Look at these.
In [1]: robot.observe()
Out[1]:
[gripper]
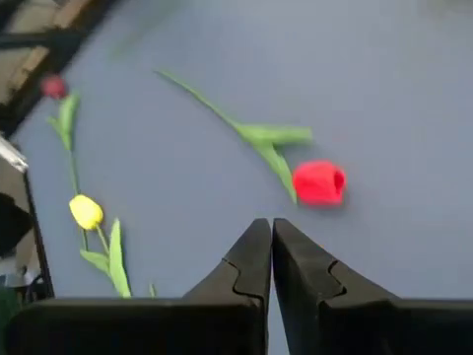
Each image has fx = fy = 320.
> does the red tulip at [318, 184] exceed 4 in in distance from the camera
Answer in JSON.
{"result": true}
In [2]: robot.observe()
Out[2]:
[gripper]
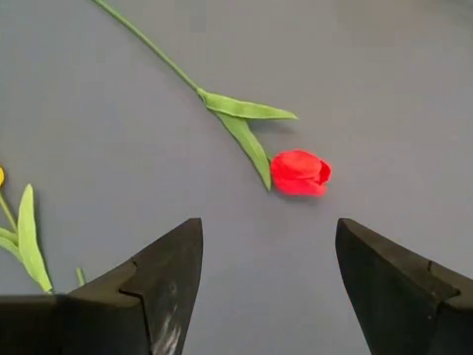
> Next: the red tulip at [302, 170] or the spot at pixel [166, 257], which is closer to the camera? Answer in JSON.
{"result": "spot at pixel [166, 257]"}
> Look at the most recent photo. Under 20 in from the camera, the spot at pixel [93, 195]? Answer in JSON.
{"result": true}
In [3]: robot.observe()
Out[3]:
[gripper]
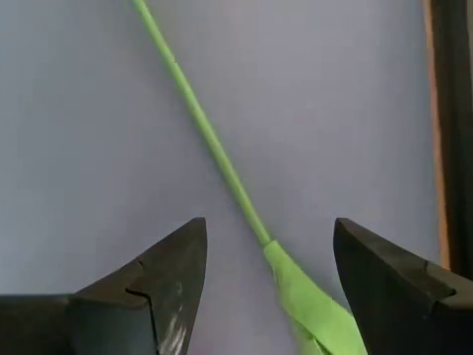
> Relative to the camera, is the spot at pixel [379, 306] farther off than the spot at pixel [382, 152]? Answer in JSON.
{"result": false}
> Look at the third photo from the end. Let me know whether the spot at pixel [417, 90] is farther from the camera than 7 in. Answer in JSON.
{"result": true}
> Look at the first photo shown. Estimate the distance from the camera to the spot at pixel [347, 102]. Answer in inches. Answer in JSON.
{"result_in": 12}
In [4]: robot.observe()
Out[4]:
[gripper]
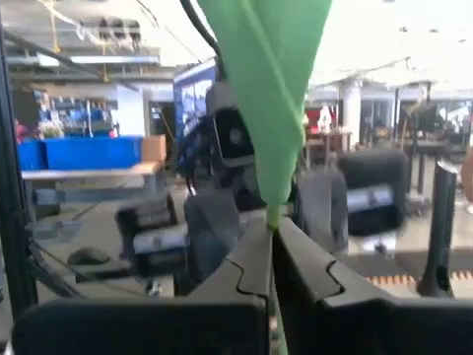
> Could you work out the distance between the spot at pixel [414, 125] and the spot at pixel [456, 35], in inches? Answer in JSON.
{"result_in": 49}
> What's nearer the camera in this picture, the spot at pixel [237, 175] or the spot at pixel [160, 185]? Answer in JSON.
{"result": "spot at pixel [237, 175]"}
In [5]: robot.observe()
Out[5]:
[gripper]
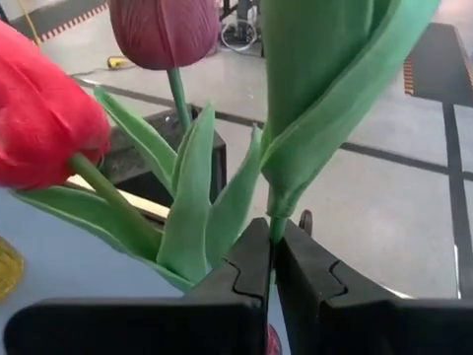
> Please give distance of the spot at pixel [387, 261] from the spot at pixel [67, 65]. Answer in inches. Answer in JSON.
{"result_in": 99}
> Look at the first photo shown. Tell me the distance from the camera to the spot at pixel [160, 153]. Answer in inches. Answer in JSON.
{"result_in": 16}
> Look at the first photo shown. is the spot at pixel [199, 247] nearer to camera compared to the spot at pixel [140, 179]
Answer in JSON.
{"result": true}
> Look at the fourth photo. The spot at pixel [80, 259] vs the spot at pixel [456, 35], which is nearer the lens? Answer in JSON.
{"result": "spot at pixel [80, 259]"}
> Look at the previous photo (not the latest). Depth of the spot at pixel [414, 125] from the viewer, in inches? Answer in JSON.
{"result_in": 172}
